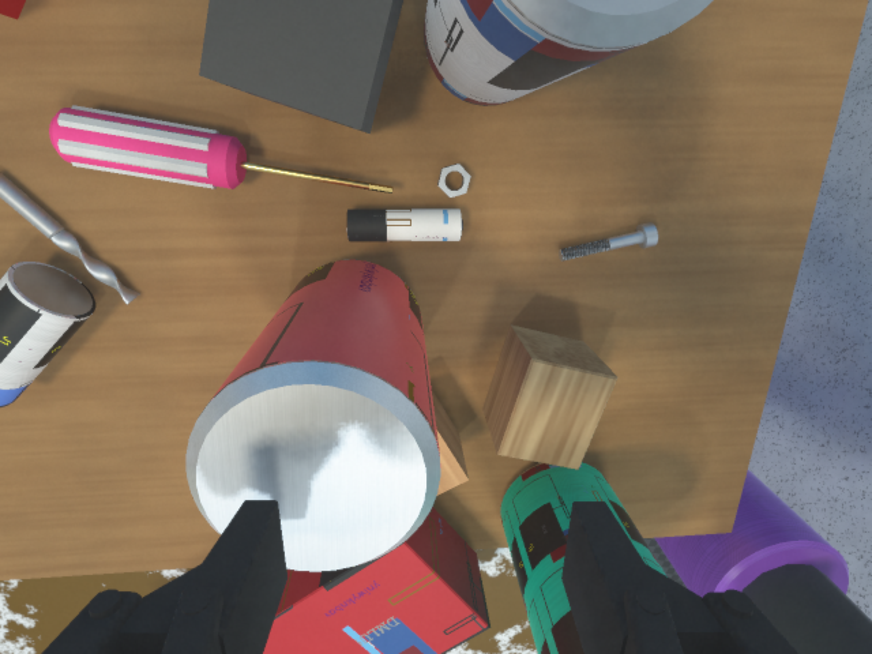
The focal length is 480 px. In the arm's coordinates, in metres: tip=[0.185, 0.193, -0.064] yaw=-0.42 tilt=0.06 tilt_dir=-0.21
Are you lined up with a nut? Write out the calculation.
Nut: pixel (463, 184)
Going straight down, the gripper lands at: (422, 496)
Gap right in the picture ≈ 0.023 m
Gap up in the picture ≈ 0.072 m
Picture right, in the arm's axes = (cos(yaw), sin(yaw)) = (cos(-0.42), sin(-0.42)) = (0.913, -0.408)
Picture up, in the arm's axes = (-sin(yaw), cos(yaw)) = (0.408, 0.913)
Move = gap right * picture right + gap up * picture up = 0.023 * (0.913, -0.408) + 0.072 * (0.408, 0.913) = (0.050, 0.056) m
Goal = tip + move = (0.185, 0.193) + (0.050, 0.056) = (0.235, 0.249) m
Distance to move = sqrt(0.050^2 + 0.056^2) = 0.075 m
Lined up (within 0.02 m)? 0.075 >= 0.02, so no
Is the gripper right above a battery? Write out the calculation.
Battery: pixel (403, 224)
Going straight down, the gripper lands at: (422, 496)
Gap right in the picture ≈ -0.003 m
Gap up in the picture ≈ 0.056 m
Picture right, in the arm's axes = (cos(yaw), sin(yaw)) = (cos(-0.42), sin(-0.42)) = (0.913, -0.408)
Picture up, in the arm's axes = (-sin(yaw), cos(yaw)) = (0.408, 0.913)
Move = gap right * picture right + gap up * picture up = -0.003 * (0.913, -0.408) + 0.056 * (0.408, 0.913) = (0.020, 0.052) m
Goal = tip + move = (0.185, 0.193) + (0.020, 0.052) = (0.205, 0.245) m
Distance to move = sqrt(0.020^2 + 0.052^2) = 0.056 m
Lined up (within 0.02 m)? 0.056 >= 0.02, so no
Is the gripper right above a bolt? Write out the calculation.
Bolt: pixel (613, 243)
Going straight down, the gripper lands at: (422, 496)
Gap right in the picture ≈ 0.094 m
Gap up in the picture ≈ 0.046 m
Picture right, in the arm's axes = (cos(yaw), sin(yaw)) = (cos(-0.42), sin(-0.42)) = (0.913, -0.408)
Picture up, in the arm's axes = (-sin(yaw), cos(yaw)) = (0.408, 0.913)
Move = gap right * picture right + gap up * picture up = 0.094 * (0.913, -0.408) + 0.046 * (0.408, 0.913) = (0.105, 0.004) m
Goal = tip + move = (0.185, 0.193) + (0.105, 0.004) = (0.290, 0.197) m
Distance to move = sqrt(0.105^2 + 0.004^2) = 0.105 m
Lined up (within 0.02 m)? 0.105 >= 0.02, so no
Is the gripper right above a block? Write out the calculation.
Block: pixel (547, 398)
Going straight down, the gripper lands at: (422, 496)
Gap right in the picture ≈ 0.058 m
Gap up in the picture ≈ -0.015 m (measured parallel to the ground, though from here the point appears above the landing spot)
Picture right, in the arm's axes = (cos(yaw), sin(yaw)) = (cos(-0.42), sin(-0.42)) = (0.913, -0.408)
Picture up, in the arm's axes = (-sin(yaw), cos(yaw)) = (0.408, 0.913)
Move = gap right * picture right + gap up * picture up = 0.058 * (0.913, -0.408) + (-0.015) * (0.408, 0.913) = (0.047, -0.037) m
Goal = tip + move = (0.185, 0.193) + (0.047, -0.037) = (0.232, 0.156) m
Distance to move = sqrt(0.047^2 + (-0.037)^2) = 0.060 m
Lined up (within 0.02 m)? 0.060 >= 0.02, so no
